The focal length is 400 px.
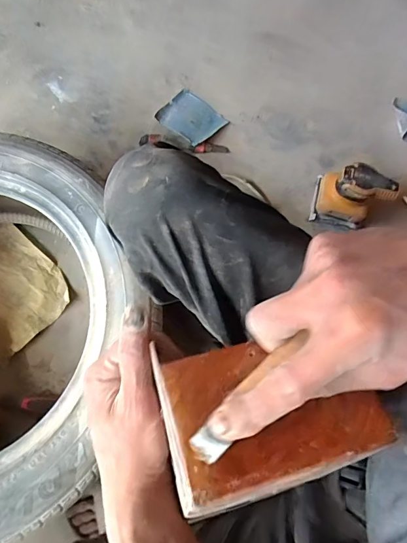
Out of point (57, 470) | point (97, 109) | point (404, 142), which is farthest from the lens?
point (404, 142)

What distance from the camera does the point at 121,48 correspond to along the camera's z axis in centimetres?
95.7

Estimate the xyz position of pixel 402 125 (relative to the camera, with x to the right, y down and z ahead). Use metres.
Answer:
(0.473, -0.352, 0.957)

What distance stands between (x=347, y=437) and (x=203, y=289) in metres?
0.172

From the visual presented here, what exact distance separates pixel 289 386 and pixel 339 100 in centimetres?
103.5

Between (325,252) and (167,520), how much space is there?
0.654ft

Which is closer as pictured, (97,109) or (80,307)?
(80,307)

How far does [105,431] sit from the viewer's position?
262 millimetres

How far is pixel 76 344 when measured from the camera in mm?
739

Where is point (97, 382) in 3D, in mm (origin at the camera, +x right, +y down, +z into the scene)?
(-74, 75, 277)

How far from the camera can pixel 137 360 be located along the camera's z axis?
25.7cm

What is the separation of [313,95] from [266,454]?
3.273ft

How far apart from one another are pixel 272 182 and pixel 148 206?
2.003 feet

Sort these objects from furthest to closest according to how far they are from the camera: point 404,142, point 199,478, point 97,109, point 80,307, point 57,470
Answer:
point 404,142, point 97,109, point 80,307, point 57,470, point 199,478

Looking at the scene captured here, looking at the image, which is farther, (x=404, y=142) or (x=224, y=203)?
(x=404, y=142)

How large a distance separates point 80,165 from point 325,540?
21.96 inches

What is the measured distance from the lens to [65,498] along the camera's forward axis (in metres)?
0.500

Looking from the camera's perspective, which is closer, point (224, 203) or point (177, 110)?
point (224, 203)

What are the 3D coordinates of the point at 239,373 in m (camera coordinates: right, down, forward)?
(0.021, 0.060, 0.249)

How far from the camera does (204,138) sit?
0.875 m

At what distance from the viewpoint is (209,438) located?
22.7cm

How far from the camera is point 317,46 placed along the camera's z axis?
1.079 metres

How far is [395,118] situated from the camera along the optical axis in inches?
37.92
